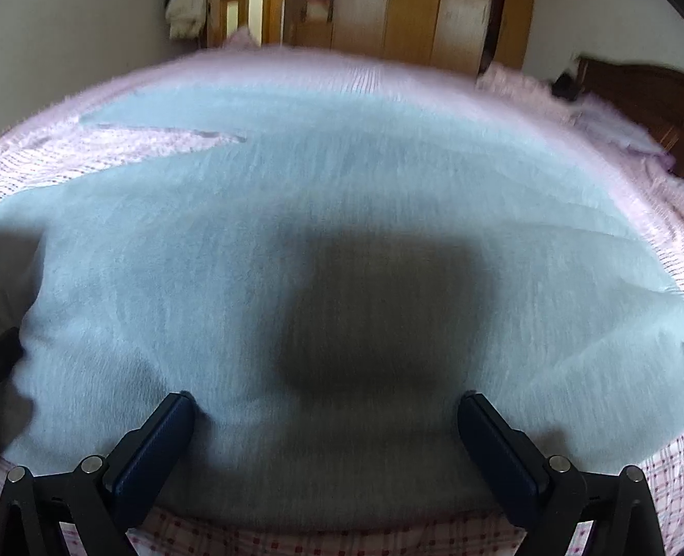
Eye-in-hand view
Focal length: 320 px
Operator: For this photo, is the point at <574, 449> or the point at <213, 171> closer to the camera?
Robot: the point at <574, 449>
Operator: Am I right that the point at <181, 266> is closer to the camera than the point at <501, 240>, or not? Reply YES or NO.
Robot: YES
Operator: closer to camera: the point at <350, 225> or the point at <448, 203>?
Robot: the point at <350, 225>
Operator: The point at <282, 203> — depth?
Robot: around 12.2 cm
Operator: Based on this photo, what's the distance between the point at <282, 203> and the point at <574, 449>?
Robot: around 15.1 cm
